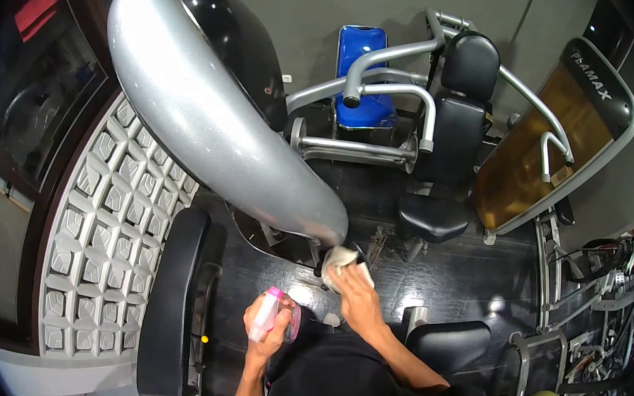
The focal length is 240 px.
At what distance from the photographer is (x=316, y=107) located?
1.90m

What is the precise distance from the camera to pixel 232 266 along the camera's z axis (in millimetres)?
1436

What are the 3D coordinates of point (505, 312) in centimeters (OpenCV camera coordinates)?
(142.1, 85.8, 120.2)

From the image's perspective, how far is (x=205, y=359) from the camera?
113.7 cm

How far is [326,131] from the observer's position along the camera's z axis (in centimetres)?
179.3

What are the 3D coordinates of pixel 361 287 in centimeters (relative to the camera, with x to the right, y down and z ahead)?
(8.7, 17.5, 43.4)

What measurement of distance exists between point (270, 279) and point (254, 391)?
1.14 metres

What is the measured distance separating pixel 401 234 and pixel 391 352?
1.31m

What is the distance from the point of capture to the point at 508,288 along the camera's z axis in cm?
127.8

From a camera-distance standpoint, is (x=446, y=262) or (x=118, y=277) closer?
(x=118, y=277)

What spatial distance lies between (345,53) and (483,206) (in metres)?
1.49

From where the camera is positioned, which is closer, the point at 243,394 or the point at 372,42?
the point at 243,394

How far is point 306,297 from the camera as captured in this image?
4.414ft

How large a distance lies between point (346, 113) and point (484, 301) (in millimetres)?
1618

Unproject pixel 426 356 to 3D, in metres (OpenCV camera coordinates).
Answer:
(0.419, 0.612, 0.690)

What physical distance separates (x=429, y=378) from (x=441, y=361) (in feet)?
1.78

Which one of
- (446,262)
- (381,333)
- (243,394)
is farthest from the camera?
(446,262)

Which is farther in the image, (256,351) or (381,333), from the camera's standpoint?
(381,333)

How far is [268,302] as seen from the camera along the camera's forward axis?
0.983 ft

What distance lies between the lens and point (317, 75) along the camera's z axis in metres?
1.70

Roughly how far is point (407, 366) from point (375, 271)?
1096mm

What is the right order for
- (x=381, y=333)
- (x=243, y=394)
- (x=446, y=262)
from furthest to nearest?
(x=446, y=262) → (x=381, y=333) → (x=243, y=394)

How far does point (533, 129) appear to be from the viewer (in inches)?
41.19
